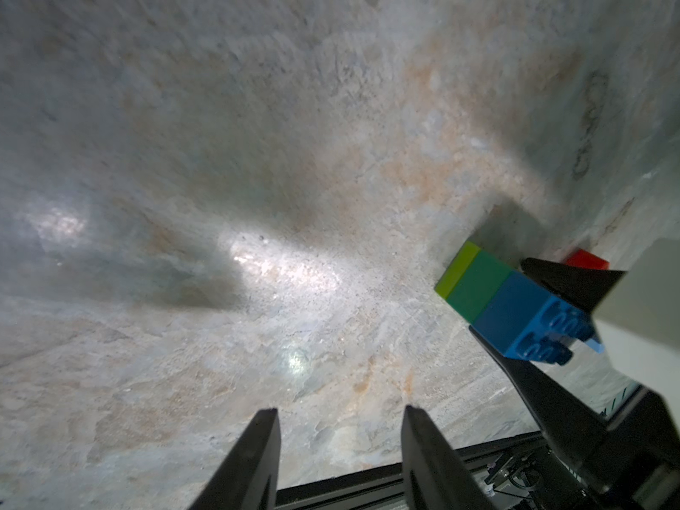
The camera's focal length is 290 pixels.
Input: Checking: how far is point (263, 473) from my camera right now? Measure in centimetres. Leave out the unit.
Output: 7.5
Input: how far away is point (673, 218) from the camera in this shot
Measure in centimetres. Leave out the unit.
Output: 24.9
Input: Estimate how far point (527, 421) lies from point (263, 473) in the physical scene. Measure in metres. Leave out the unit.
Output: 0.430
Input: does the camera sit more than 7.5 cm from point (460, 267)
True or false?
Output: true
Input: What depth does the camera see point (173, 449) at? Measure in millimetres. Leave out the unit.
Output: 136
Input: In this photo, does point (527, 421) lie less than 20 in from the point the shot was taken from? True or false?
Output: true
